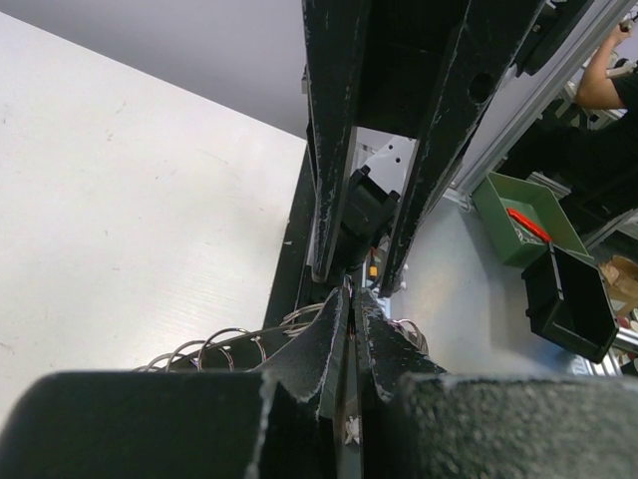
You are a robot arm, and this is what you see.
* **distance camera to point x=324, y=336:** 98mm
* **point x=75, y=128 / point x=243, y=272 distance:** 296mm
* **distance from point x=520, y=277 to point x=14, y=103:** 813mm
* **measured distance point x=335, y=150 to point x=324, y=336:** 73mm
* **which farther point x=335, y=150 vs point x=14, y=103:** point x=14, y=103
